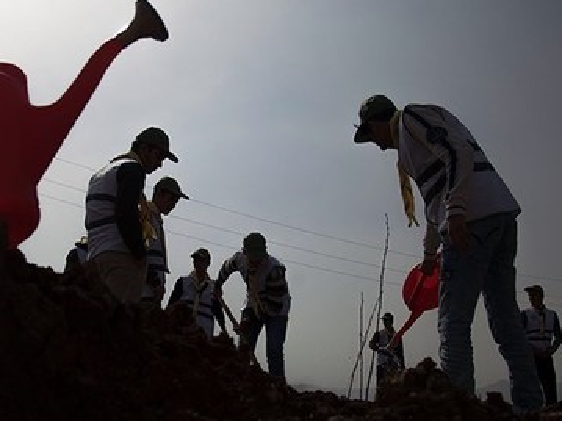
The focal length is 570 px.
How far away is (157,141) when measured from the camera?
394cm

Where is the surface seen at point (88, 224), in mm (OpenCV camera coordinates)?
(-1226, 90, 3563)

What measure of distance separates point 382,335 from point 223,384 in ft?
33.1

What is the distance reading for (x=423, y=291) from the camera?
456 cm

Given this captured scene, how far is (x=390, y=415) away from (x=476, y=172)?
1737 mm

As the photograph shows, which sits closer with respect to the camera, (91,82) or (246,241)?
(91,82)

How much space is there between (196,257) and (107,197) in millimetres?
3767

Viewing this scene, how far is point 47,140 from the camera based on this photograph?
7.06 feet

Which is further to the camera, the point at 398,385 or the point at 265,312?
the point at 265,312

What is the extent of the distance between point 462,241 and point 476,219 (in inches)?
7.3

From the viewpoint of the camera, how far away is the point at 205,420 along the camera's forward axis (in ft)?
5.28

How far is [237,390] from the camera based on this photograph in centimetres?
206

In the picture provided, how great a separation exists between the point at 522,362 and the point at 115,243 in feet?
7.87

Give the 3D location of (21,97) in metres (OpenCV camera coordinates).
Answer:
(-0.99, -0.43, 2.11)

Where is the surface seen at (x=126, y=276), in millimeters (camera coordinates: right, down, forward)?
(-946, 401, 3426)

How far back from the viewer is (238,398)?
1.98 metres

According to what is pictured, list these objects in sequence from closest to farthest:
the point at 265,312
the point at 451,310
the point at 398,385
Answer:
the point at 398,385 < the point at 451,310 < the point at 265,312

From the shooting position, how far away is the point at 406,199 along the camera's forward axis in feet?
12.2

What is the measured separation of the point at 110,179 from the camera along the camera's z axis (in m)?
3.57

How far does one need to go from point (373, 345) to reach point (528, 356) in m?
7.12

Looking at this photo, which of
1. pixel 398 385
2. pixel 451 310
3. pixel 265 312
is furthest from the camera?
pixel 265 312

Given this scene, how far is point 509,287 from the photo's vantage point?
3.19m

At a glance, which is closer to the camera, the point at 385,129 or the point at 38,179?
the point at 38,179
